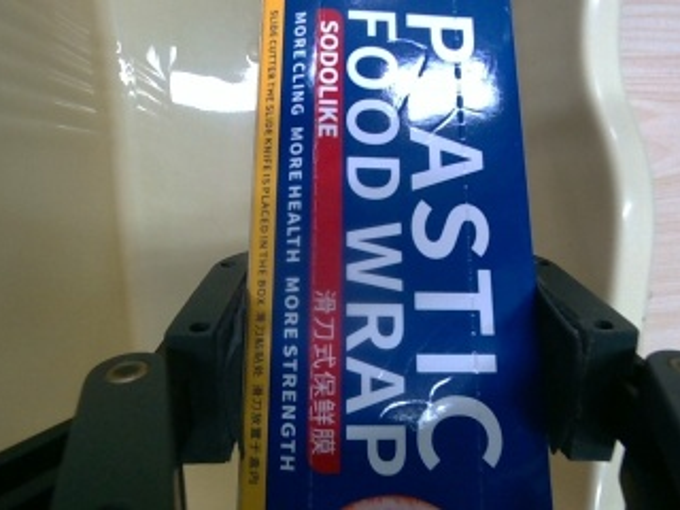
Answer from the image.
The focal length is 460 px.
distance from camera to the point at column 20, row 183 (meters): 0.14
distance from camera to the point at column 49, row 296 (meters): 0.15
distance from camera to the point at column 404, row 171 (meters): 0.09
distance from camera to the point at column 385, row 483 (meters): 0.08
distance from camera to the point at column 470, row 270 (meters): 0.09
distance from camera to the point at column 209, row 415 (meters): 0.07
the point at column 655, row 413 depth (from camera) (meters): 0.06
